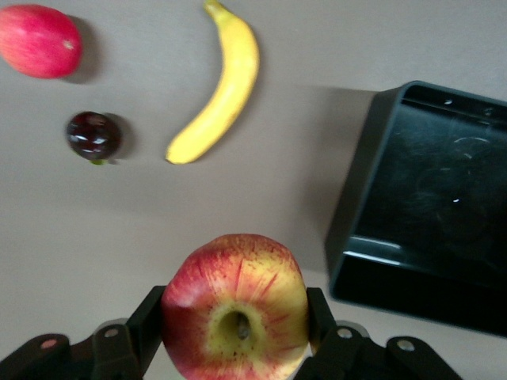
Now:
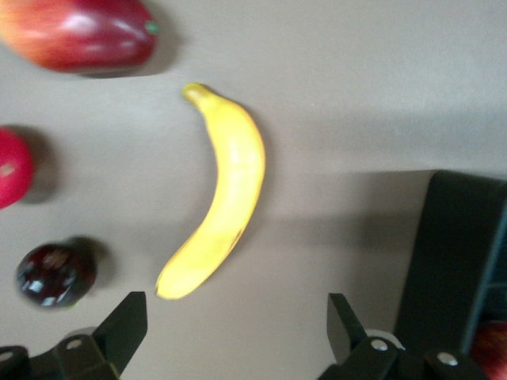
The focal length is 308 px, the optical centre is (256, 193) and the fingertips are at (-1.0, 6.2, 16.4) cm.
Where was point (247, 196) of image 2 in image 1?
[241, 91]
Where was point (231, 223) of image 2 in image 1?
[228, 108]
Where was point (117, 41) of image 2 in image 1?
out of view
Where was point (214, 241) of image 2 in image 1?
[213, 122]
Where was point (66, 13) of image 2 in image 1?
out of view
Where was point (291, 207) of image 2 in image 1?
[271, 107]
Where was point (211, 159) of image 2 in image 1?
[218, 62]
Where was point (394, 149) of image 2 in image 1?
[350, 72]
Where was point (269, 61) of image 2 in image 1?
out of view
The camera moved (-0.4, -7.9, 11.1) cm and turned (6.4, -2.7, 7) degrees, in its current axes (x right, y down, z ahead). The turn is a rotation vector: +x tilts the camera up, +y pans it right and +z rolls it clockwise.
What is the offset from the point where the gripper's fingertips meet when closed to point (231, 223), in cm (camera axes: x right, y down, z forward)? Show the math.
Match in image 1: (228, 108)
Lens distortion: small
With the camera's turn undone = (228, 108) rotated by (-6.4, 2.7, -7) degrees = (235, 147)
Shift in y = 147 - 223 = -76 px
Pixels from centre = 147 - 193 = -46 px
Depth = (focal length × move down - pixels from centre × move ahead) / shift = (308 × (-7.9) - (-46) × 11.1) / (-76) = (-2433.2 - (-510.6)) / (-76) = -1922.6 / (-76) = 25.3 cm
Right of the camera = (x - centre x) × depth / focal length = (231 - 256) × 25.3 / 308 = -2.1 cm
Down from the camera = (y - centre y) × depth / focal length = (223 - 193) × 25.3 / 308 = 2.5 cm
Offset = (right, down, depth) - fingertips = (-2.1, 2.5, 25.3) - (-1.0, 6.2, 16.4) = (-1.1, -3.7, 8.9) cm
If I closed now, would that point be between the fingertips? no
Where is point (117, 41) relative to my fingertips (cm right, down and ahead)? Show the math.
Match in image 1: out of view, so can't triangulate
Depth ≈ 21.1 cm
Right of the camera = (x - centre x) × depth / focal length = (117 - 256) × 21.1 / 308 = -9.5 cm
Down from the camera = (y - centre y) × depth / focal length = (41 - 193) × 21.1 / 308 = -10.4 cm
Offset = (right, down, depth) - fingertips = (-9.5, -10.4, 21.1) - (-1.0, 6.2, 16.4) = (-8.5, -16.6, 4.7) cm
If I closed now, would that point be between the fingertips? no
